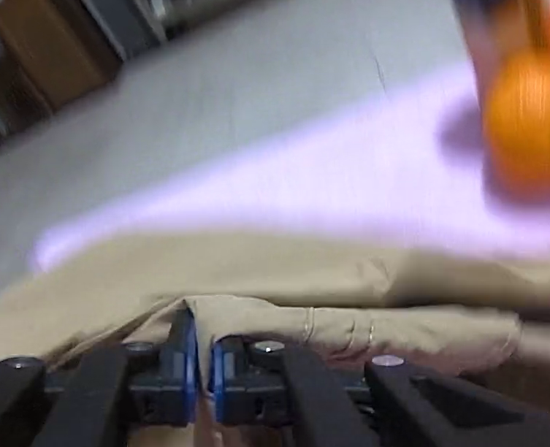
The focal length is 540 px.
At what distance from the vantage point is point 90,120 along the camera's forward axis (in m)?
2.11

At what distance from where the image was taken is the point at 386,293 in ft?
0.49

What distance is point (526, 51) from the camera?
400mm

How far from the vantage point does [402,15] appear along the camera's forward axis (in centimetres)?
154.9

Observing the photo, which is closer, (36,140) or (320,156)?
(320,156)

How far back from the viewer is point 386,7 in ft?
5.37

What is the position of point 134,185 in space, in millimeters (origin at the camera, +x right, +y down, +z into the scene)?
(-413, -112, 1557)

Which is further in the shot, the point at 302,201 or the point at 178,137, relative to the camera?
the point at 178,137

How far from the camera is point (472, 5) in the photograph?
40.2 centimetres

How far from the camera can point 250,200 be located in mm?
564

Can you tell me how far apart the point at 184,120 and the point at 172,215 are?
1.15 metres

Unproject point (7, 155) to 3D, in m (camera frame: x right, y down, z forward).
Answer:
(-1.256, -0.316, 2.331)

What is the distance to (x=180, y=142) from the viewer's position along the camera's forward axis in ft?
5.29

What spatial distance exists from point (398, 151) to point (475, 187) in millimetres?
101

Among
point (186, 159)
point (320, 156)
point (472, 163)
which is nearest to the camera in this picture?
point (472, 163)

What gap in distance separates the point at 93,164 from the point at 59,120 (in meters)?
0.66

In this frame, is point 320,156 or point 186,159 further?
point 186,159

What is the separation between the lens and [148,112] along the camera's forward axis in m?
1.87

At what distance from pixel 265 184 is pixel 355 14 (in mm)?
1324

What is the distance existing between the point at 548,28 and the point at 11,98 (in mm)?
2384

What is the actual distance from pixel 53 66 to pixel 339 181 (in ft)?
6.56

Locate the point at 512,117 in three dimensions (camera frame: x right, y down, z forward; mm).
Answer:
(176, -74, 367)

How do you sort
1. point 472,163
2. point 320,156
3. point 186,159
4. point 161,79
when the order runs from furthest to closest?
point 161,79 → point 186,159 → point 320,156 → point 472,163
